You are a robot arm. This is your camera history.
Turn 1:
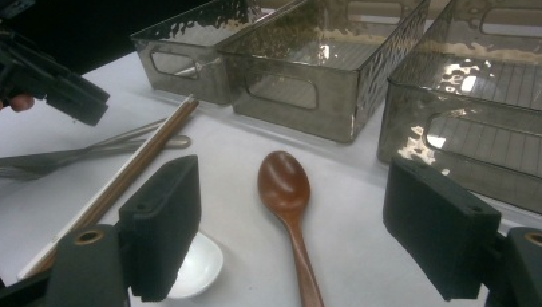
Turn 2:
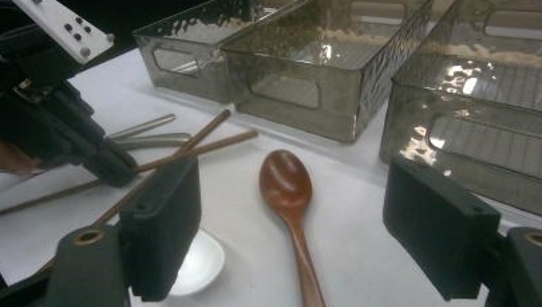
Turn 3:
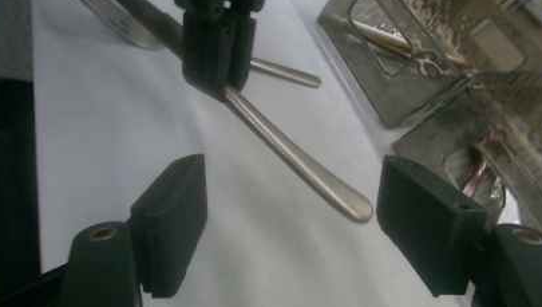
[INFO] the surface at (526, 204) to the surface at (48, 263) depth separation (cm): 6.3
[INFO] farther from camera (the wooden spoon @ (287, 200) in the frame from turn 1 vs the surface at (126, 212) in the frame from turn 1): wooden spoon @ (287, 200) in the frame from turn 1
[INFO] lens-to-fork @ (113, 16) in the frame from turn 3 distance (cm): 19.4
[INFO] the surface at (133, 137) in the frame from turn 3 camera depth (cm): 16.5
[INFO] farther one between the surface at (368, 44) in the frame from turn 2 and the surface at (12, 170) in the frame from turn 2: surface at (368, 44) in the frame from turn 2
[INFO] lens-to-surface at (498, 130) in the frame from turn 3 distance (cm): 19.3
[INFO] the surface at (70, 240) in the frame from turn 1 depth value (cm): 6.1
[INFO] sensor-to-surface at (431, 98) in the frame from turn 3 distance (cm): 23.2
